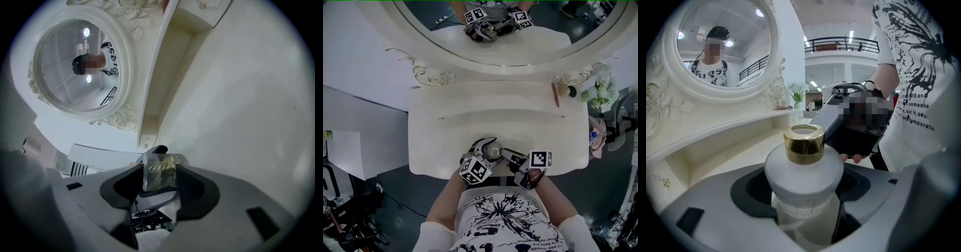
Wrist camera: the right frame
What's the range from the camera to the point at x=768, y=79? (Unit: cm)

About 29.9 cm from the camera.

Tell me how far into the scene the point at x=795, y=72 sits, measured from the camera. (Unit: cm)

Somewhere near 58.2 cm.

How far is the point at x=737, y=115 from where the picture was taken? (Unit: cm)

Estimated at 21.2 cm.

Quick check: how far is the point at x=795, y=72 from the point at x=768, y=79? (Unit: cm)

About 40.0 cm, straight-line.

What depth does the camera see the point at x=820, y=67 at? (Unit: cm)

About 249.3 cm.

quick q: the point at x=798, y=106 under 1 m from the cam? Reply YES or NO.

YES.

